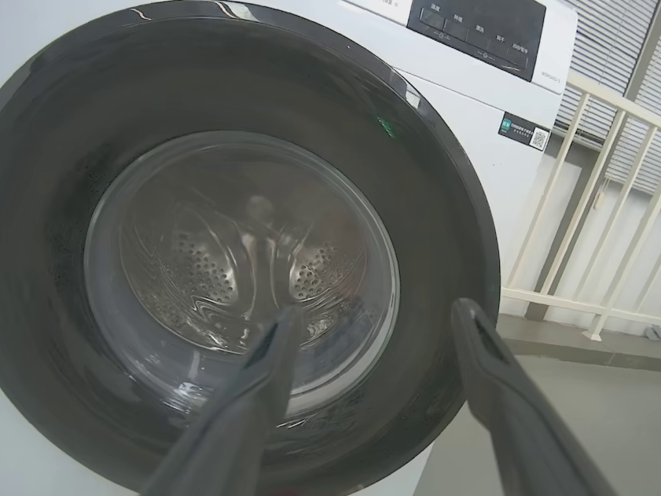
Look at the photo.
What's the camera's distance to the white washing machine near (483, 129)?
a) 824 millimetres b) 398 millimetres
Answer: b
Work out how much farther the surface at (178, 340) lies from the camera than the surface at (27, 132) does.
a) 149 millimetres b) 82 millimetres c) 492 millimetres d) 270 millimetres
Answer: a
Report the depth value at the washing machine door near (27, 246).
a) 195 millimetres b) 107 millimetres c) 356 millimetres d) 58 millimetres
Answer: c
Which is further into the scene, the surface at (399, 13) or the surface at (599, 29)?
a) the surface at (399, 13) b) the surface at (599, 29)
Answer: b
